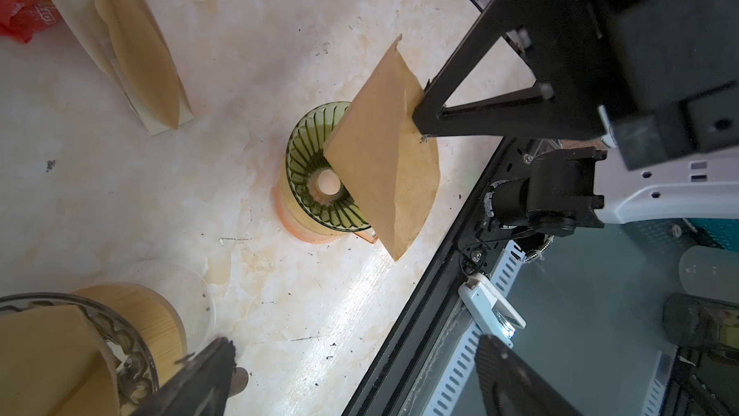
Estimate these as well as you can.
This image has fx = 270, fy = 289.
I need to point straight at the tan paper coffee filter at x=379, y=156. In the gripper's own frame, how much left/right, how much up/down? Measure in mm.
18 mm to the right; 36 mm up
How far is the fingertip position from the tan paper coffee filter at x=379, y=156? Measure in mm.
104 mm
